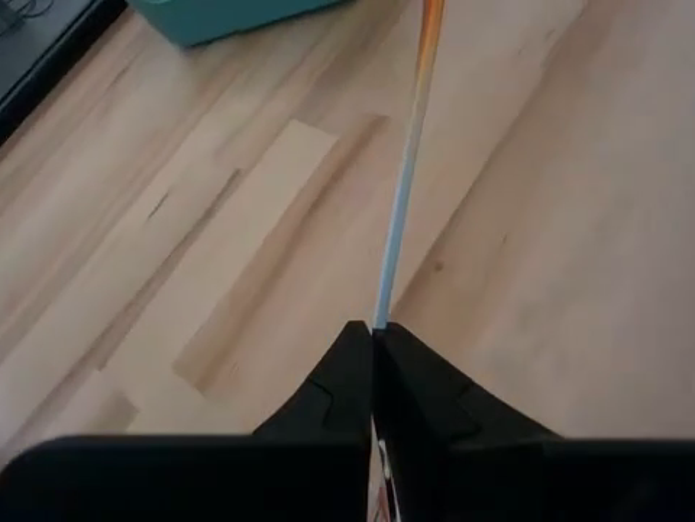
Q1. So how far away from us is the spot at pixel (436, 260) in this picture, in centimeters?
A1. 25.4 centimeters or so.

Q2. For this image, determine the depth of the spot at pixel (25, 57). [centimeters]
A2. That's 42.3 centimeters.

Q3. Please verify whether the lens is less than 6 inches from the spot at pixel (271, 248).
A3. no

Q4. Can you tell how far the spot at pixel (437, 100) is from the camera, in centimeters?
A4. Estimated at 29.8 centimeters.

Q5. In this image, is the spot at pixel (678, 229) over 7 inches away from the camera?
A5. yes

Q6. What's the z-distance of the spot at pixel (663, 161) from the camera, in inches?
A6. The depth is 9.6 inches.

